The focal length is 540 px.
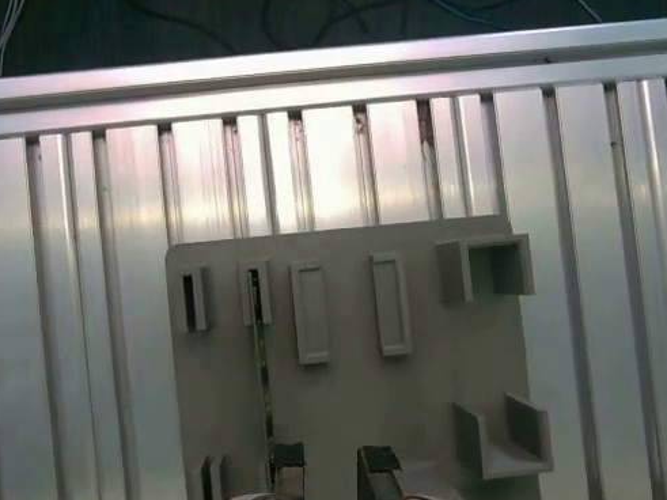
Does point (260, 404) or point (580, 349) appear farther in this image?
point (580, 349)

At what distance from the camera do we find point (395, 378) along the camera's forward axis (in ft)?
1.043

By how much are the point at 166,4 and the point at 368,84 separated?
0.992 meters

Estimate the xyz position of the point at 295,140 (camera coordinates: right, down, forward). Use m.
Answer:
(-0.024, -0.067, 0.333)

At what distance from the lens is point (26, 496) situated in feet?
0.983

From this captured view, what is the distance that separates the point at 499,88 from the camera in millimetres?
343

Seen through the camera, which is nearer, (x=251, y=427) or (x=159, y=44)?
(x=251, y=427)

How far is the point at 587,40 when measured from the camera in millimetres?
346

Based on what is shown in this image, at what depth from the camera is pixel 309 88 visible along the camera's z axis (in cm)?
33.0

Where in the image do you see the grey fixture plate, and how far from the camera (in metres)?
[435,374], 0.320 metres

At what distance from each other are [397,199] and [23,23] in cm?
115.1

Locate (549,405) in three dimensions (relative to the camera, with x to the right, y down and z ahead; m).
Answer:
(0.130, 0.094, 0.333)

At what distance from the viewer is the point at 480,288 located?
0.327 metres

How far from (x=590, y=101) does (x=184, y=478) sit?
0.339 meters

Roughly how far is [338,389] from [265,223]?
10.7cm

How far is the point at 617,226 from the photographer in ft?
1.130

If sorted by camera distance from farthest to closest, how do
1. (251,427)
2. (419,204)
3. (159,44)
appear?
(159,44) → (419,204) → (251,427)

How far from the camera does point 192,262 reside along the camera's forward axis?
31.0 centimetres
